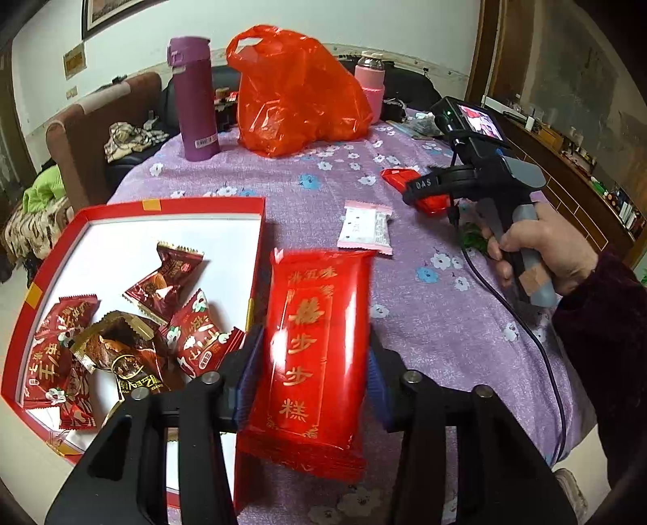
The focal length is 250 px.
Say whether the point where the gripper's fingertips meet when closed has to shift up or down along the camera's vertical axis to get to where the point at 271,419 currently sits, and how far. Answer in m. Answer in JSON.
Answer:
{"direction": "down", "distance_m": 0.028}

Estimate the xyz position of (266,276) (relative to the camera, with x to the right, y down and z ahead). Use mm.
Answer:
(-39, 10, 214)

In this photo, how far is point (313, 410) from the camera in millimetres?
85

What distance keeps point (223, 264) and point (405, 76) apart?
1.721m

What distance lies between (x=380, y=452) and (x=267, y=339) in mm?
108

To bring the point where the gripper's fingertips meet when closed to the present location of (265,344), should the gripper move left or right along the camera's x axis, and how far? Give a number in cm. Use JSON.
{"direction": "left", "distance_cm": 2.0}

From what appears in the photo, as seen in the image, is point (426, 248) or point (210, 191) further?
point (210, 191)

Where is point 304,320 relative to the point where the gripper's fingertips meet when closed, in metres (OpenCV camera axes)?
(-0.003, -0.011, -0.026)

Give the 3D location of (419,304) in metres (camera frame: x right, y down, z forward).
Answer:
(0.094, 0.035, 0.203)

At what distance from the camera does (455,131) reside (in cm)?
18.3

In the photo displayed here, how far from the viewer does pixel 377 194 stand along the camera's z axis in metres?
0.311

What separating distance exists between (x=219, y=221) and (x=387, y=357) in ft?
0.712

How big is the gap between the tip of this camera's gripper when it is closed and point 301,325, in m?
0.029

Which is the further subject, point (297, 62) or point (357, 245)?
point (297, 62)

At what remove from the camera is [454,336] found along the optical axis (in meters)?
0.180

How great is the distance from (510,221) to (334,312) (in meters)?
0.191

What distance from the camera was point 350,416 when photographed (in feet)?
0.267

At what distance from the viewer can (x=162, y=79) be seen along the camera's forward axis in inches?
47.14

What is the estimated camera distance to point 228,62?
30.7cm

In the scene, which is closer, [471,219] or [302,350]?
[302,350]

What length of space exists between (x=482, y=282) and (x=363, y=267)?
0.642ft

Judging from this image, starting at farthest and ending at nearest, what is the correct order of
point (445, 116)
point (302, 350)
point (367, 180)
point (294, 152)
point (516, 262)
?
1. point (294, 152)
2. point (367, 180)
3. point (445, 116)
4. point (516, 262)
5. point (302, 350)

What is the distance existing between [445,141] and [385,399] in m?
0.638

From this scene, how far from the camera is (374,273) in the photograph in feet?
0.738

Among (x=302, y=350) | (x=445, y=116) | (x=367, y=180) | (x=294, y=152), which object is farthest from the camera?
(x=294, y=152)

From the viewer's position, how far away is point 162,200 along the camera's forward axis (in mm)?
231

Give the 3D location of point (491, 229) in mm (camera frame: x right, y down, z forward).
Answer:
(178, -35, 199)
